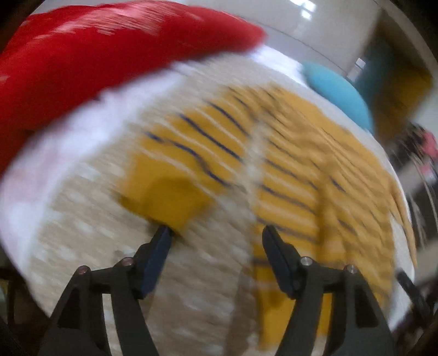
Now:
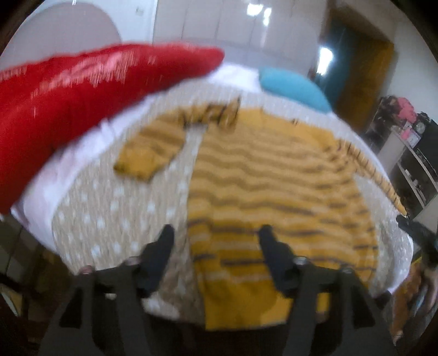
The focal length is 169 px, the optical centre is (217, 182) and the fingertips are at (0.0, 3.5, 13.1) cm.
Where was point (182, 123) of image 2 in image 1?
[237, 111]
